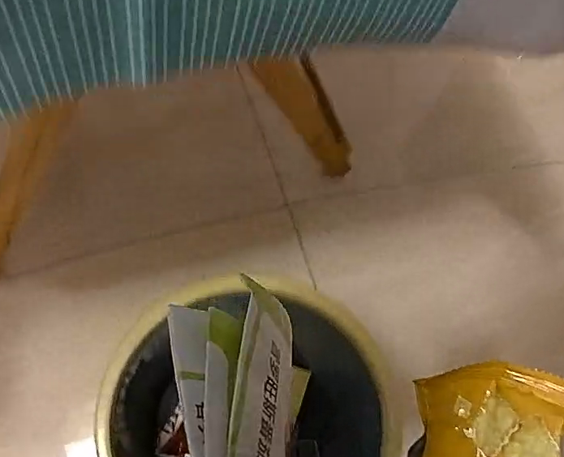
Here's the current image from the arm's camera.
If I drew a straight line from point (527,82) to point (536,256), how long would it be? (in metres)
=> 0.39 m
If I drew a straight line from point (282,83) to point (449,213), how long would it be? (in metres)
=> 0.39 m
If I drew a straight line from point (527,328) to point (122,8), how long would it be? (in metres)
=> 0.74 m
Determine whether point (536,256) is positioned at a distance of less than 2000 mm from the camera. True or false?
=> true
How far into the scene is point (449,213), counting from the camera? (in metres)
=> 0.74 m
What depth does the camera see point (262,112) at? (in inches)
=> 29 in
